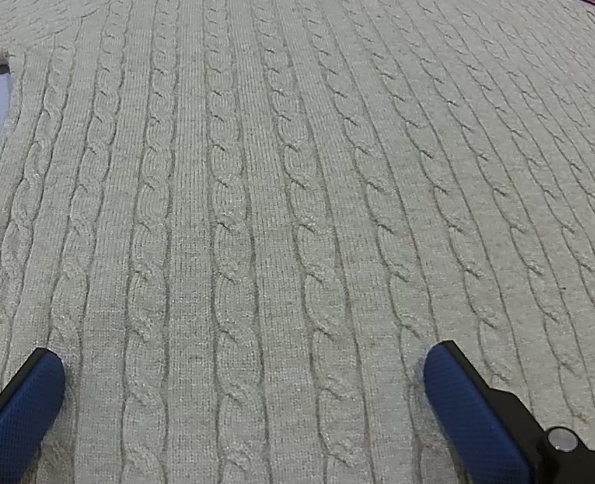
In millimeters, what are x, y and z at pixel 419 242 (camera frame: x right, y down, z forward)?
(40, 0, 137)

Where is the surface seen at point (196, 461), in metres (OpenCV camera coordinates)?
(-0.023, 0.053, 0.092)

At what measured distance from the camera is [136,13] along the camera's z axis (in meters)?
0.223

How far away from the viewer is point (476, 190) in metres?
0.154

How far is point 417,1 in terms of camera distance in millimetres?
263

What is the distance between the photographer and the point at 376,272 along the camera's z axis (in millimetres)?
129

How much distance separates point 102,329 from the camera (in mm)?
109

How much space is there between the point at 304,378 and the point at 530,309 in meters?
0.077

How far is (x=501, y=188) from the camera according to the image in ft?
0.513

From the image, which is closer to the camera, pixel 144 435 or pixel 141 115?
pixel 144 435

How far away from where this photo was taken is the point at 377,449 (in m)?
0.098

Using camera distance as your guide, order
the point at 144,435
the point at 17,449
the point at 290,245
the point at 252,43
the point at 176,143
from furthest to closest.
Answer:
the point at 252,43 > the point at 176,143 > the point at 290,245 > the point at 144,435 > the point at 17,449

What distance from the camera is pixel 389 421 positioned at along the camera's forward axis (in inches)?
4.04

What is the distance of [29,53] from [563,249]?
0.907 feet

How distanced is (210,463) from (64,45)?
0.728 ft

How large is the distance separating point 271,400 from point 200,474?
26 mm

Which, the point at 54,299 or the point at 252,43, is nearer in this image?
the point at 54,299
